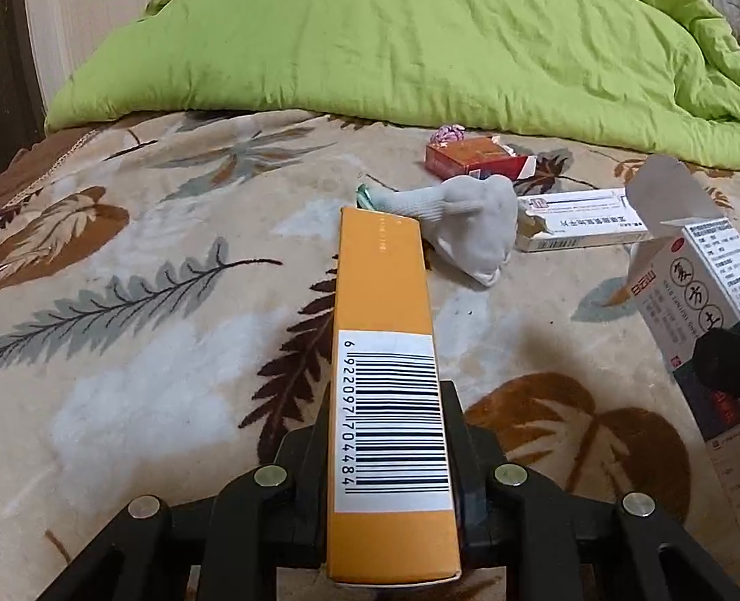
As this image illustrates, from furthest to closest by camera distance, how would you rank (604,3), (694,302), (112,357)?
(604,3), (112,357), (694,302)

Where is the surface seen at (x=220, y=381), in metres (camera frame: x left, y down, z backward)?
(0.068, 0.037, -0.181)

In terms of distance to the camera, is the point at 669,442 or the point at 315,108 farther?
the point at 315,108

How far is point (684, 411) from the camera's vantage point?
163 millimetres

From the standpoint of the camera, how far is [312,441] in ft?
0.301

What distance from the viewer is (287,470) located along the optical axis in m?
0.083

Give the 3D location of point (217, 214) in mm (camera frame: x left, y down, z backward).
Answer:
(107, -59, -276)

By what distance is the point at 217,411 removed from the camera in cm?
16.9

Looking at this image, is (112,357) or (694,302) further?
(112,357)

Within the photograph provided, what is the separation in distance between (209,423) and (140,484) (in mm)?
41

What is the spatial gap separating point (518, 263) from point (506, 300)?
0.039m

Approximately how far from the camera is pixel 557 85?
1.479 feet

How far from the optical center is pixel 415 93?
1.393ft

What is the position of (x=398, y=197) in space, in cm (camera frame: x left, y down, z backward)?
(-1.6, -5.8, -23.3)

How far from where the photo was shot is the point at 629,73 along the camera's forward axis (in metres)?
0.460

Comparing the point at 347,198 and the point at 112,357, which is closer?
the point at 112,357

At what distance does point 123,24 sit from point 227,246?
905mm

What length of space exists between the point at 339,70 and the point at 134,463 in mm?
433

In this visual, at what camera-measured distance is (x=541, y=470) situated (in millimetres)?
150

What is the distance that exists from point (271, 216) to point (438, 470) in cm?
21.6

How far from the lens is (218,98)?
435 millimetres

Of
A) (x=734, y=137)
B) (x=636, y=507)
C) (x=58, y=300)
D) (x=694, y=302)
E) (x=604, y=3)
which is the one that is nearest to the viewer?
(x=636, y=507)
